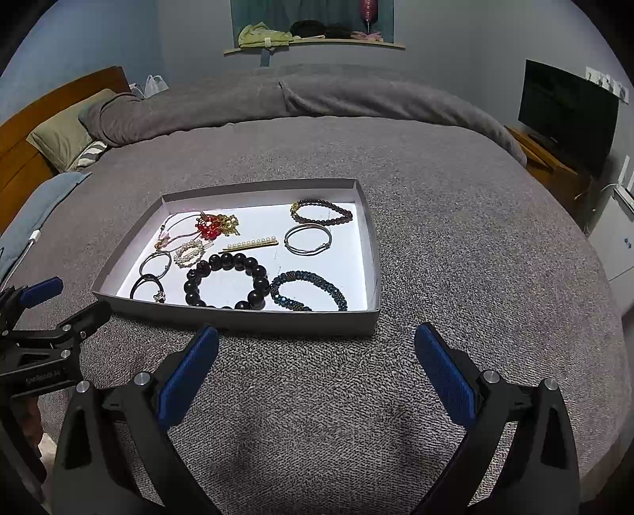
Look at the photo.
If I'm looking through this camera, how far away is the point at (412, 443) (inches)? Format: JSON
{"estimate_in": 5}

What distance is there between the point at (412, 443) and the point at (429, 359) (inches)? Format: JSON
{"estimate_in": 4}

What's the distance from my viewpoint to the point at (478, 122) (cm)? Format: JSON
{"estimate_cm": 55}

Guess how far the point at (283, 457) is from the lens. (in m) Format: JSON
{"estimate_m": 0.13}

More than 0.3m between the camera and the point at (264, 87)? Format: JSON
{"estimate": true}

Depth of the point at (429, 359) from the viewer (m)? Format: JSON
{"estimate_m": 0.09}

